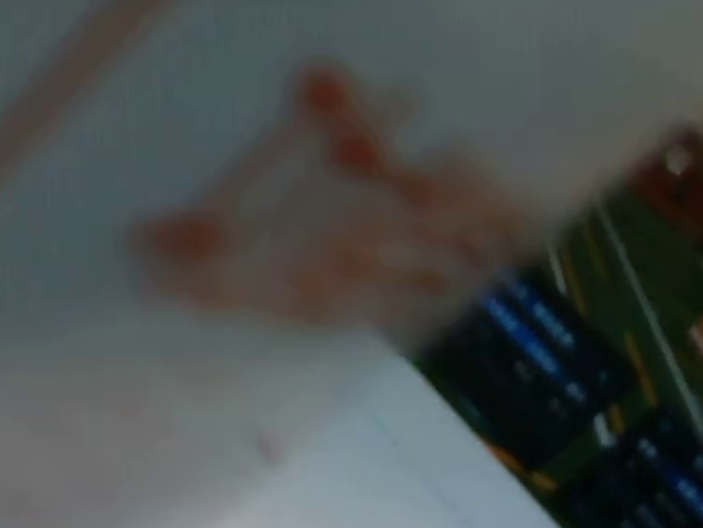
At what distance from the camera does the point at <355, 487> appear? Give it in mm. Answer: Roughly 149 millimetres from the viewpoint.
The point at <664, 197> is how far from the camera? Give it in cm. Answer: 14.2 centimetres from the camera.
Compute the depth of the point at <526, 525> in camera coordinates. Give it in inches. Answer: Maybe 5.6 inches.
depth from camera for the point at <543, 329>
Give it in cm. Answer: 14.4 centimetres, roughly.
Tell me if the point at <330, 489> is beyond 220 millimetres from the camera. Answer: no
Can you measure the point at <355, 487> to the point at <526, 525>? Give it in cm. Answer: I get 2.2 centimetres.
